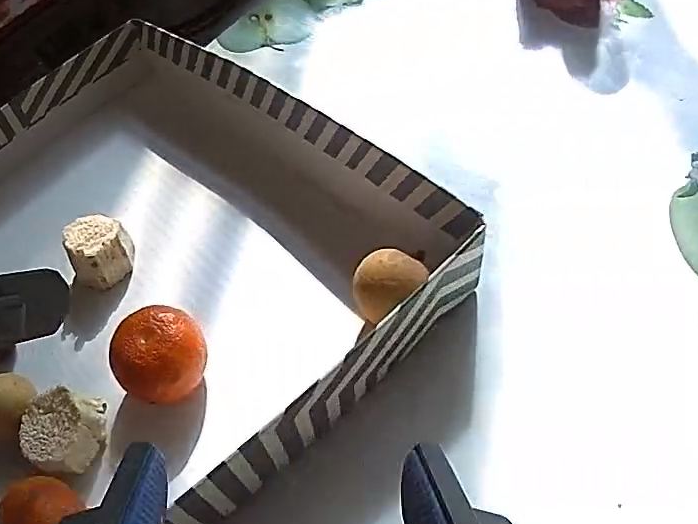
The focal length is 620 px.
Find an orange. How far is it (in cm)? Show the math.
Position in the image: (160, 350)
Endpoints: (158, 305), (158, 403)
Apparent size = 403 − 305 = 98 px
True size ≈ 3.3 cm
Depth = focal length × true size / apparent size = 620 × 3.3 / 98 = 20.9 cm
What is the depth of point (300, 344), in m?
0.215
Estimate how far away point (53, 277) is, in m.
0.159
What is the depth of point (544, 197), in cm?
22.6
